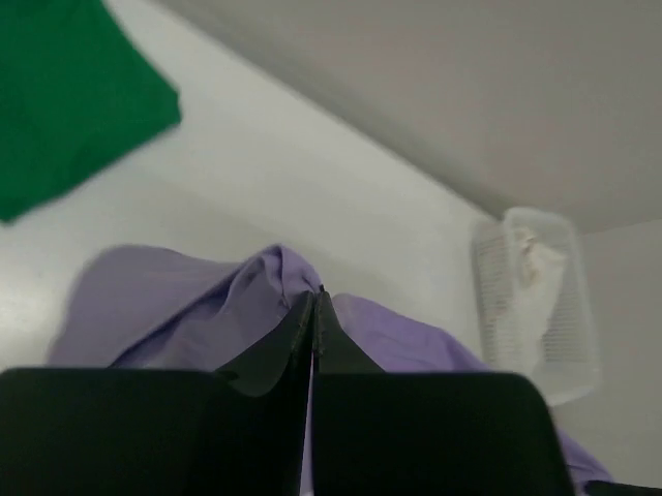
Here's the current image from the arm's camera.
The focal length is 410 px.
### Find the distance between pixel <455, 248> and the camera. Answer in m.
approx. 0.765 metres

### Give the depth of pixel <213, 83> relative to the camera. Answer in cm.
approx. 53.4 centimetres

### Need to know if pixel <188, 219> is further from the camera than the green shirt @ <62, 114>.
yes

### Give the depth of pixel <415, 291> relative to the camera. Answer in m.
approx. 0.682 metres

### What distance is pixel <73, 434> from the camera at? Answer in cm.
approx. 3.1 centimetres

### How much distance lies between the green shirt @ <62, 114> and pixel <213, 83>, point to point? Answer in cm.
approx. 19.6 centimetres

